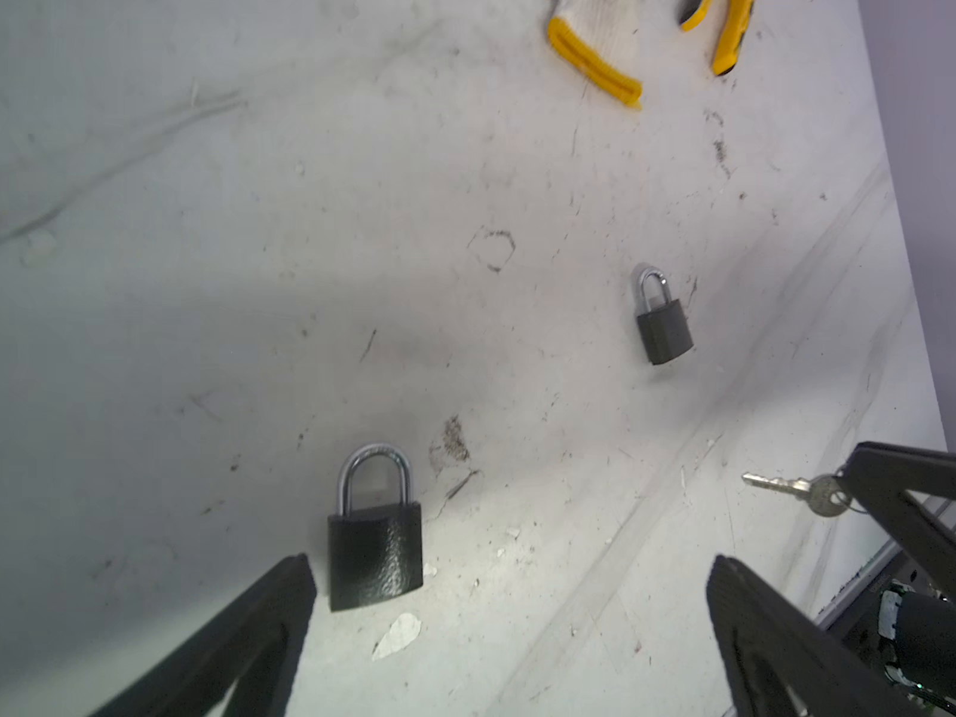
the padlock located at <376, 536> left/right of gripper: left
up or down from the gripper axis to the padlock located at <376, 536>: down
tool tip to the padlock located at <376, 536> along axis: 4 centimetres
